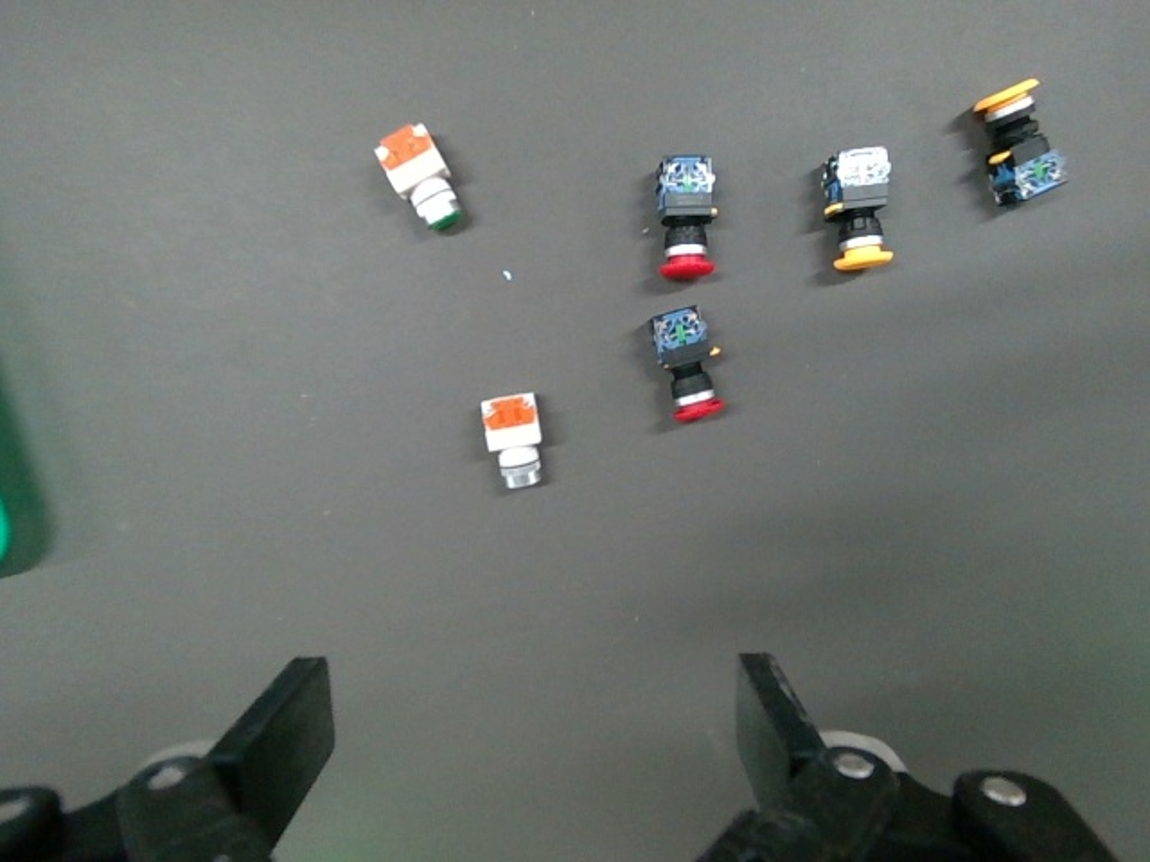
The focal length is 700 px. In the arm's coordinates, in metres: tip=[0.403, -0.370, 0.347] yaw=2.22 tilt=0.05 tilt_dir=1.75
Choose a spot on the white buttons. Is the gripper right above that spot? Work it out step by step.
White buttons: at (417, 169)
Spot straight below the gripper: (545, 470)
Gap right in the picture ~ -0.079 m
Gap up in the picture ~ 0.207 m
Picture right, in the arm's axes = (cos(yaw), sin(yaw)) = (cos(2.22), sin(2.22)) = (-0.605, 0.797)
Picture up, in the arm's axes = (-sin(yaw), cos(yaw)) = (-0.797, -0.605)
Move = gap right * picture right + gap up * picture up = -0.079 * (-0.605, 0.797) + 0.207 * (-0.797, -0.605) = (-0.117, -0.188) m
Goal = tip + move = (0.403, -0.370) + (-0.117, -0.188) = (0.286, -0.558) m
Length of the move = sqrt((-0.117)**2 + (-0.188)**2) = 0.221 m
Lined up (within 0.02 m)? 0.221 >= 0.02, so no
